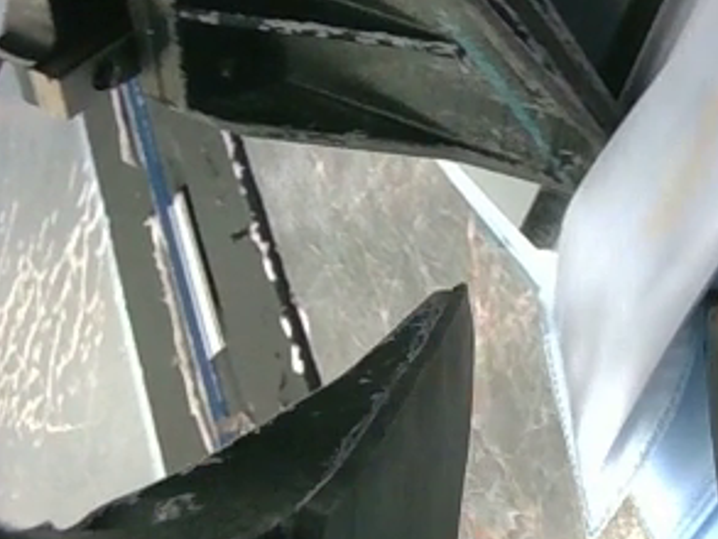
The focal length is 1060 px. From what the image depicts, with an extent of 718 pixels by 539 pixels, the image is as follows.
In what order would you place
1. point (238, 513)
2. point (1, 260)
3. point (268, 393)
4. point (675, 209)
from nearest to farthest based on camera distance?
point (238, 513), point (675, 209), point (268, 393), point (1, 260)

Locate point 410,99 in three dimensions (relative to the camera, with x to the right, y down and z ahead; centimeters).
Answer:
(1.0, -3.1, 19.5)

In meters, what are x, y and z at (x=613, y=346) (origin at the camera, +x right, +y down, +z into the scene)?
(0.039, 0.012, 0.158)

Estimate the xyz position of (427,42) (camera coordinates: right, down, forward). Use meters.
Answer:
(0.012, -0.039, 0.182)

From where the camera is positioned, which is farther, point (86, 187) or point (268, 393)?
point (86, 187)

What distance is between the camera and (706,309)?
13.1 centimetres

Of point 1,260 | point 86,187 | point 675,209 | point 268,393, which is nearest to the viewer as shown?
point 675,209

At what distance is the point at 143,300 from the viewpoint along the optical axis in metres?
0.441

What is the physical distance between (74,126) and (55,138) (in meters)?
0.034

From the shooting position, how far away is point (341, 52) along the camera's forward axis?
7.73 inches

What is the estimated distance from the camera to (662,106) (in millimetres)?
162

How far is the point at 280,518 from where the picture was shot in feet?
0.246

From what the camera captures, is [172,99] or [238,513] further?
[172,99]

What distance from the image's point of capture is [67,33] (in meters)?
0.195

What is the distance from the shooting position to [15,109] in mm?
636

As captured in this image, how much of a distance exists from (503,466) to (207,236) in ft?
0.601

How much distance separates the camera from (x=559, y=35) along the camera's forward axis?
181 millimetres

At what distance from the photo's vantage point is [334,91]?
0.204m

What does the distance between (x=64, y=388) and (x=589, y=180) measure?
1.343ft

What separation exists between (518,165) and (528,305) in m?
0.043

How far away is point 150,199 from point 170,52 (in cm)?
23.8

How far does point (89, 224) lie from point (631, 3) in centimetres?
36.3

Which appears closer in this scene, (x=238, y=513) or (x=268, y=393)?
(x=238, y=513)
